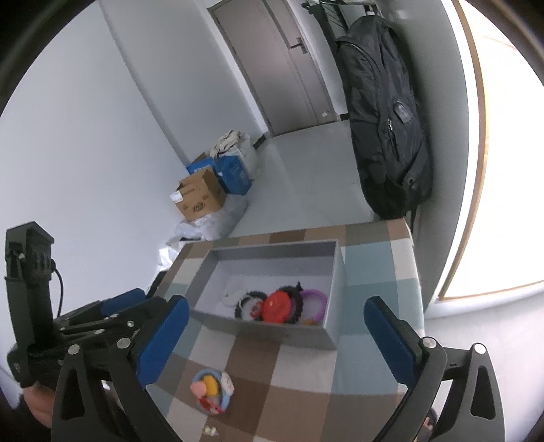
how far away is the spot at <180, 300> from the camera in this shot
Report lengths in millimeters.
95
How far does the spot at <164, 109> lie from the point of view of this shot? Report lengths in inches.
43.4
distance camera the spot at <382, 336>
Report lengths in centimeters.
8.0
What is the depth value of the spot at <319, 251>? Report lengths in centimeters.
22.5
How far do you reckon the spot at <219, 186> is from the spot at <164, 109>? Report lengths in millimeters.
728
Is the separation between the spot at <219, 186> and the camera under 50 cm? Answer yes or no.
No
